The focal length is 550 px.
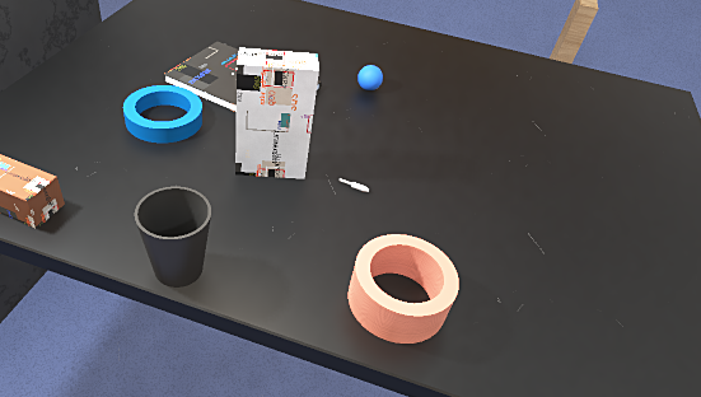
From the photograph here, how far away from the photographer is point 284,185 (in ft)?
2.295

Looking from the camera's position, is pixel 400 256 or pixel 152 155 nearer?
pixel 400 256

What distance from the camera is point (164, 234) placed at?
0.567m

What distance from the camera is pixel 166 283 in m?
0.552

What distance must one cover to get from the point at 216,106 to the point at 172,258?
35.0cm

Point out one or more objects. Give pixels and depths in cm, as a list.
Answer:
- cup (174, 220): 56.4 cm
- box (274, 112): 63.8 cm

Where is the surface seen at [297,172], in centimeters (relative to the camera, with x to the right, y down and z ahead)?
(-7.1, -3.4, 70.4)

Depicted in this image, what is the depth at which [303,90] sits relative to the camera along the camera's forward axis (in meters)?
0.622

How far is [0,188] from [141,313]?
2.645 feet

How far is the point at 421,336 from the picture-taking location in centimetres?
55.2

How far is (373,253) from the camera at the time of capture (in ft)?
1.876

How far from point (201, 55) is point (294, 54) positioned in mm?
319

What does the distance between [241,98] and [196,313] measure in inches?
9.71

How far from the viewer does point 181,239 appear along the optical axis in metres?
0.496

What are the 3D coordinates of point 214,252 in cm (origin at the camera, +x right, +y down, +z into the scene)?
(-15.3, 6.0, 59.9)

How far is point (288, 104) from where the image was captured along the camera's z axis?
633 millimetres
